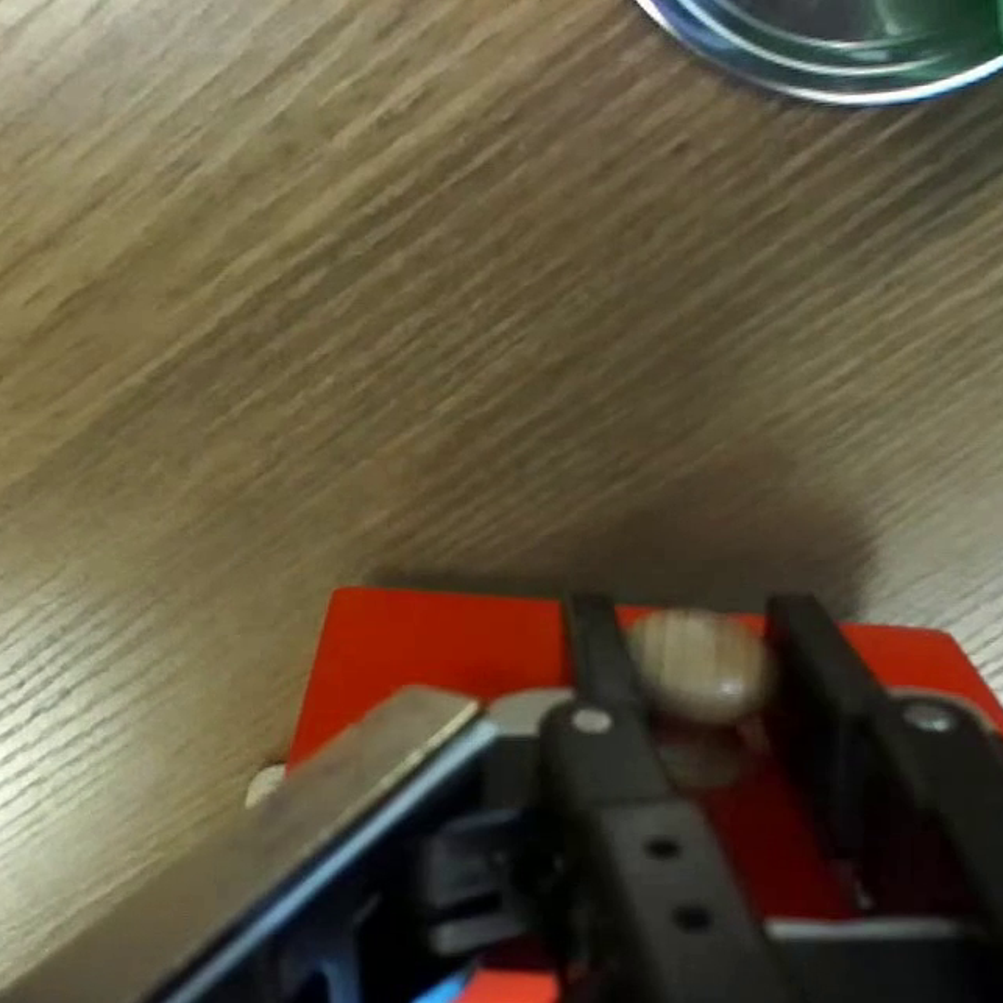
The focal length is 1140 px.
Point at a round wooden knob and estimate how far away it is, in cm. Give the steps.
Position in the image: (698, 654)
Edge pixels: (701, 612), (701, 723)
Size in the image = 723 - 612 = 111 px
Real size ≈ 1.7 cm
Distance from the camera = focal length × real size / size in the image = 1140 × 1.7 / 111 = 17.5 cm
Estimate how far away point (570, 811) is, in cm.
10.8
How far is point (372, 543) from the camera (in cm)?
21.4
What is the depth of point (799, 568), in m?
0.218
